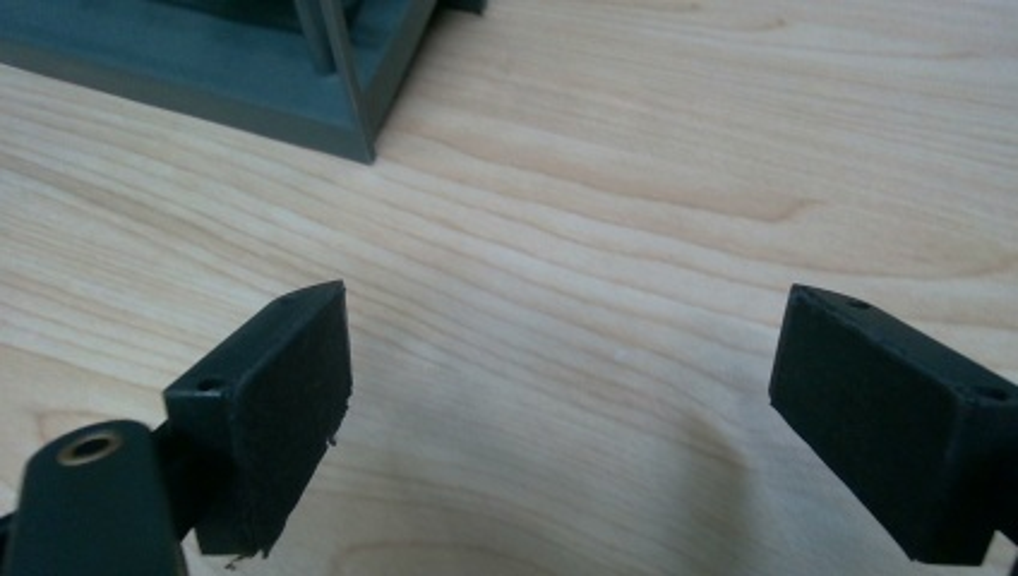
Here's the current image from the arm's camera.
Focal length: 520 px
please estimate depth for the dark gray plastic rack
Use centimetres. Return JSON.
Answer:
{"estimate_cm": 15.5}
